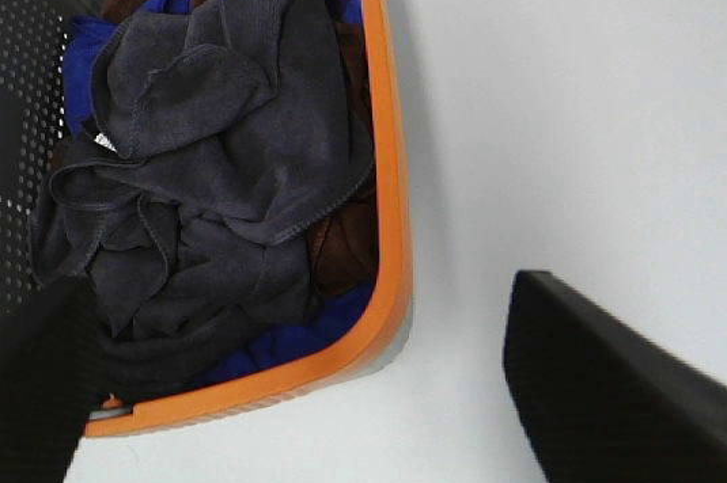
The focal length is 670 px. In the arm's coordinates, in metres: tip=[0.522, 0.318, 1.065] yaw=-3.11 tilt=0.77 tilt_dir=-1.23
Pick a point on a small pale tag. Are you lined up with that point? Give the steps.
Small pale tag: pixel (102, 140)
Where the gripper would land if it went straight down: (437, 381)
Gap right in the picture ≈ -0.191 m
Gap up in the picture ≈ 0.140 m
Picture right, in the arm's axes = (cos(yaw), sin(yaw)) = (cos(-3.11), sin(-3.11)) = (-1.000, -0.032)
Picture up, in the arm's axes = (-sin(yaw), cos(yaw)) = (0.032, -1.000)
Move = gap right × picture right + gap up × picture up = -0.191 × (-1.000, -0.032) + 0.140 × (0.032, -1.000) = (0.195, -0.134) m
Target = tip + move = (0.522, 0.318) + (0.195, -0.134) = (0.717, 0.184) m
Distance to move = √(0.195² + (-0.134)²) = 0.237 m
Lined up (within 0.02 m)? 0.237 ≥ 0.02, so no
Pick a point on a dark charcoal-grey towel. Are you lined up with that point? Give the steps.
Dark charcoal-grey towel: pixel (215, 155)
Where the gripper would land if it went straight down: (437, 381)
Gap right in the picture ≈ -0.117 m
Gap up in the picture ≈ 0.127 m
Picture right, in the arm's axes = (cos(yaw), sin(yaw)) = (cos(-3.11), sin(-3.11)) = (-1.000, -0.032)
Picture up, in the arm's axes = (-sin(yaw), cos(yaw)) = (0.032, -1.000)
Move = gap right × picture right + gap up × picture up = -0.117 × (-1.000, -0.032) + 0.127 × (0.032, -1.000) = (0.121, -0.123) m
Target = tip + move = (0.522, 0.318) + (0.121, -0.123) = (0.643, 0.195) m
Distance to move = √(0.121² + (-0.123)²) = 0.173 m
Lined up (within 0.02 m)? 0.173 ≥ 0.02, so no
